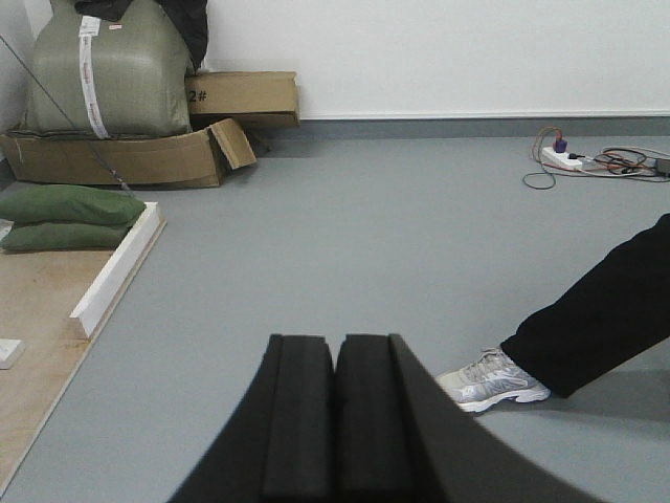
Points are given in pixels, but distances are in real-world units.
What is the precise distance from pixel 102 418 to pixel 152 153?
1176 mm

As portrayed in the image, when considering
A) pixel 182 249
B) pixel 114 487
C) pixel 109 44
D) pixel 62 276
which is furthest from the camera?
pixel 109 44

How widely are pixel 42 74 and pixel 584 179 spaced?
2225 millimetres

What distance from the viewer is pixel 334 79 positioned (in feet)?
8.26

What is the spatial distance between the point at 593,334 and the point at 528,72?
172.1 centimetres

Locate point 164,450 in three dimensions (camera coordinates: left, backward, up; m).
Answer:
(0.368, -1.143, -0.471)

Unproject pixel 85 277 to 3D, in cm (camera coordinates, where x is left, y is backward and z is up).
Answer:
(79.1, -167.1, -13.8)

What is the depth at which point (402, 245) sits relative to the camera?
5.974ft

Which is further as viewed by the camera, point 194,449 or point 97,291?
point 97,291

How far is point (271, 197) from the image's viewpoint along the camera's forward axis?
2153 millimetres

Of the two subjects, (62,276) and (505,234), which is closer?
(62,276)

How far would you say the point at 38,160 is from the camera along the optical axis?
7.131 feet

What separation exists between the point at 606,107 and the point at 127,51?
2.19 m

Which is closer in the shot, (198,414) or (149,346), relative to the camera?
(198,414)

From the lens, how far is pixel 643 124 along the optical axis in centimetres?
258.5

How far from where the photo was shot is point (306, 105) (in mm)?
2599

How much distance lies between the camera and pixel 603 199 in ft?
6.80

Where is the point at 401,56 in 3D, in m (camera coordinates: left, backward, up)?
(-0.316, -2.444, 0.833)

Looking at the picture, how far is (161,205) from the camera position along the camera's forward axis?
2.11 meters

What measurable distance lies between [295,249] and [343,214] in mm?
299

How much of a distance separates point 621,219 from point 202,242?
1535 millimetres

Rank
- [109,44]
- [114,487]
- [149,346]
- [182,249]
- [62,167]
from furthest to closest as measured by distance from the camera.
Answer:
[62,167] > [109,44] > [182,249] > [149,346] > [114,487]

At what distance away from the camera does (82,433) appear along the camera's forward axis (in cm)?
118.7
